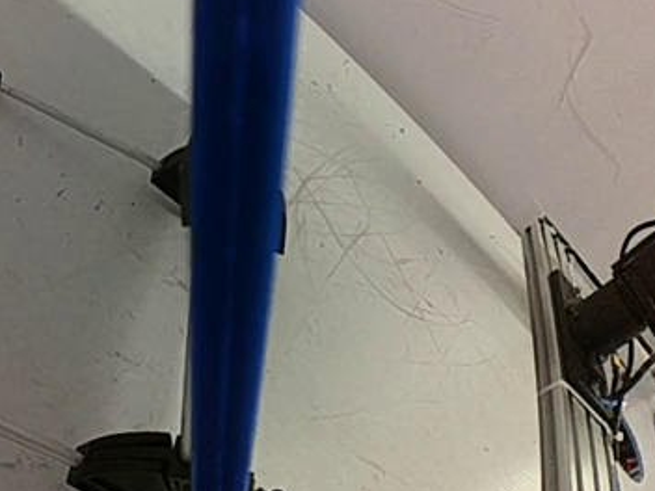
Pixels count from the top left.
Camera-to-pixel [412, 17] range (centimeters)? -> 67.4 centimeters
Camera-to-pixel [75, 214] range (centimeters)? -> 24.6 centimeters
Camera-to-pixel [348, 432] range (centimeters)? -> 29.0 centimeters
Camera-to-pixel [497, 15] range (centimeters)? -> 65.6 centimeters
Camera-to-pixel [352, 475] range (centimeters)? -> 27.5 centimeters
